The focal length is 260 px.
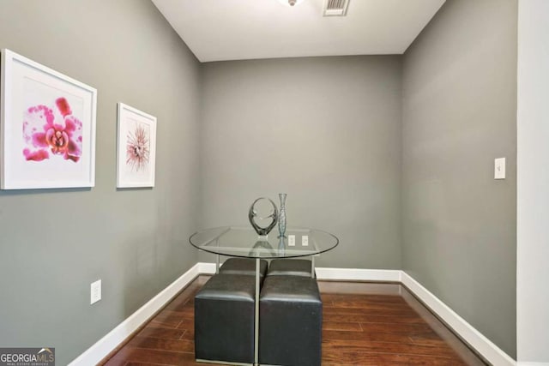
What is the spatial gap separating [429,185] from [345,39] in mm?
1659

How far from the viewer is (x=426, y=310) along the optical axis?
2297 millimetres

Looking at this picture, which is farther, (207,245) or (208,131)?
(208,131)

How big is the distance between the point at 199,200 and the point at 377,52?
2662mm

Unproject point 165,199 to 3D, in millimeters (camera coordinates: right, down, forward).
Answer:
(-1008, 151, 2398)

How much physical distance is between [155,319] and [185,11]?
257cm

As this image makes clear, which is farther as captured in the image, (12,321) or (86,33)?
(86,33)

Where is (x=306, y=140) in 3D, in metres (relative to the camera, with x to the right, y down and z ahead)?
(0.38, -0.51, 3.05)

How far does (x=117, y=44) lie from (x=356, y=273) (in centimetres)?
308

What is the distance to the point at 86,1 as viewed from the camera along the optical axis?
4.80 feet

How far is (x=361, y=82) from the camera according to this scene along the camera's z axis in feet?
9.80

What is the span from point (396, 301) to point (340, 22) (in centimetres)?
267

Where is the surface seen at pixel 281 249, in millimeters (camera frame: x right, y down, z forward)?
(48, 442, 1708)

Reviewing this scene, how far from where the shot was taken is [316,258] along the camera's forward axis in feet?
10.0

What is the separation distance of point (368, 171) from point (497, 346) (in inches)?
72.3

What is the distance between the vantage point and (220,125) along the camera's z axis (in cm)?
316

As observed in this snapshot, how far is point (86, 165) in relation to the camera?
4.81 ft

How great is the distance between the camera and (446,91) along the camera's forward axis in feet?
6.83

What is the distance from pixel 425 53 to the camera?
2.42m

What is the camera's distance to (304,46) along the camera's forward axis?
2.76 m

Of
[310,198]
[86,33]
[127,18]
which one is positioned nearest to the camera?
[86,33]

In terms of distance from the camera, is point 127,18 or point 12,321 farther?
point 127,18

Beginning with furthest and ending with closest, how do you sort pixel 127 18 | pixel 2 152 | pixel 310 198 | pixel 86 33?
1. pixel 310 198
2. pixel 127 18
3. pixel 86 33
4. pixel 2 152
